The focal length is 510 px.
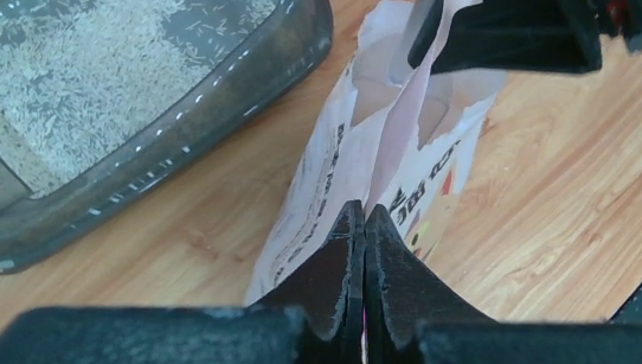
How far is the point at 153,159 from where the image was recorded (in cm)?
38.0

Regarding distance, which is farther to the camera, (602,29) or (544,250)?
(544,250)

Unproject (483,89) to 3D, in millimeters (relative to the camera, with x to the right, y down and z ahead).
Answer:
(83, -47, 251)

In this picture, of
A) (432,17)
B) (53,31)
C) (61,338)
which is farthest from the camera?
(53,31)

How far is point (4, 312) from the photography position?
0.437 m

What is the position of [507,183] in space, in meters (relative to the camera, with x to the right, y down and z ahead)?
(0.177, 0.001, 0.472)

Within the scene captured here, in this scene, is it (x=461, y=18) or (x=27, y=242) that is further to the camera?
(x=27, y=242)

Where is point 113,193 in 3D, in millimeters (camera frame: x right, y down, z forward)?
(-146, 8, 379)

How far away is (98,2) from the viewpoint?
1.623ft

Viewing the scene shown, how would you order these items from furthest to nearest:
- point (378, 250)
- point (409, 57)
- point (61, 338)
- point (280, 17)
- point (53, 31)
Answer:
point (53, 31), point (280, 17), point (409, 57), point (378, 250), point (61, 338)

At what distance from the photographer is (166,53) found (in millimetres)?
483

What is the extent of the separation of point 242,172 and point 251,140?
0.031 meters

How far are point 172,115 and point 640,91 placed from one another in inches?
17.98

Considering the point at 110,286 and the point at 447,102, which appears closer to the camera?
the point at 447,102

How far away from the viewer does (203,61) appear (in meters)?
0.484

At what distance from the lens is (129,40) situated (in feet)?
1.592

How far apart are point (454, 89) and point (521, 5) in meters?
0.080

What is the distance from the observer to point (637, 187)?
475 mm

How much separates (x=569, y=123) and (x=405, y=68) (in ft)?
1.043

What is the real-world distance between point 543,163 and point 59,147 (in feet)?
1.445

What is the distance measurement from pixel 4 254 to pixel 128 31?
224 mm

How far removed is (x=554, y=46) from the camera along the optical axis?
177 millimetres

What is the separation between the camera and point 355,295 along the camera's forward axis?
8.8cm
